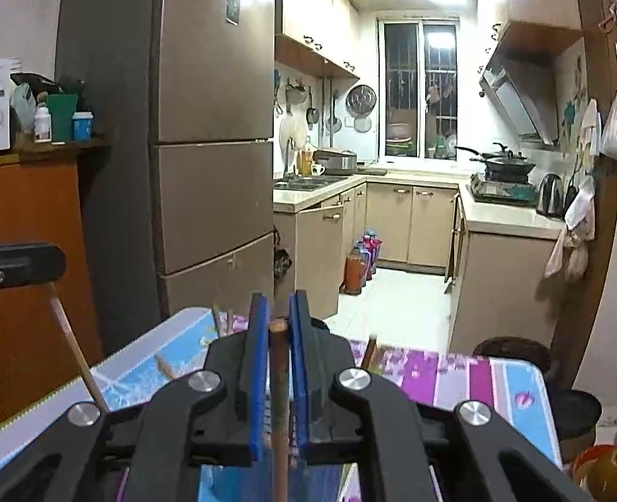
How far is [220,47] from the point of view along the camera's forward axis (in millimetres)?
1000

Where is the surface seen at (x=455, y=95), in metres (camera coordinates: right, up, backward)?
(1.389, 1.395, -3.194)

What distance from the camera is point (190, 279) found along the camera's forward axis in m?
1.07

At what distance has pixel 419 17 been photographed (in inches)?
118.03

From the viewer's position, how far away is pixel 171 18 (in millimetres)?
809

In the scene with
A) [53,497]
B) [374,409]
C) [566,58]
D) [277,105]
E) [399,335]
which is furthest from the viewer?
[277,105]

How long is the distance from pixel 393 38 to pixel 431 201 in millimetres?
1597

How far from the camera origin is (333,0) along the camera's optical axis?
2436 mm

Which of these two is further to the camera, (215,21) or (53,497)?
(215,21)

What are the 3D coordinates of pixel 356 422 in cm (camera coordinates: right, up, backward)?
(1.0, -3.6, -7.5)

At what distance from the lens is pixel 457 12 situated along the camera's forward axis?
284.6 centimetres

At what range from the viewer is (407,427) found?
0.07 meters

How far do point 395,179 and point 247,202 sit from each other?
2.04 meters

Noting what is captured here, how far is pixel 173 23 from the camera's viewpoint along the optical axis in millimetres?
819

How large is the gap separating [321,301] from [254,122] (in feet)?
3.98

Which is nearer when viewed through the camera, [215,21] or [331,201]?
[215,21]

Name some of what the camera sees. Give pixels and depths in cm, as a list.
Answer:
- blue utensil holder [310,485]: 33.0 cm

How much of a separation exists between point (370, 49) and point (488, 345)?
2.83m
